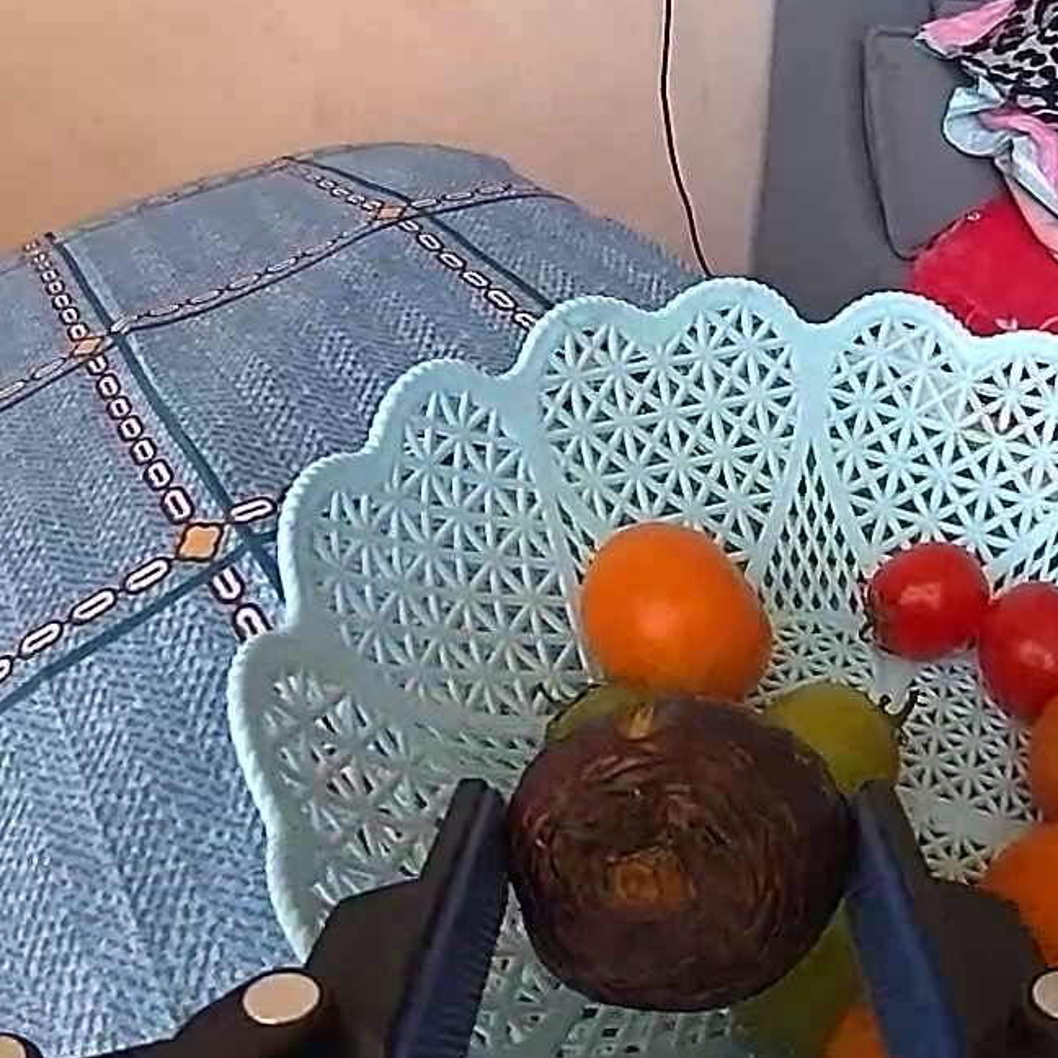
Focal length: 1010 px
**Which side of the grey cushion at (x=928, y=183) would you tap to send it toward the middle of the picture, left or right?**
Right

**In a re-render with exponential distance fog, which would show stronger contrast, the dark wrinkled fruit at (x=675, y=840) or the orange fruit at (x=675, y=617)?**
The dark wrinkled fruit

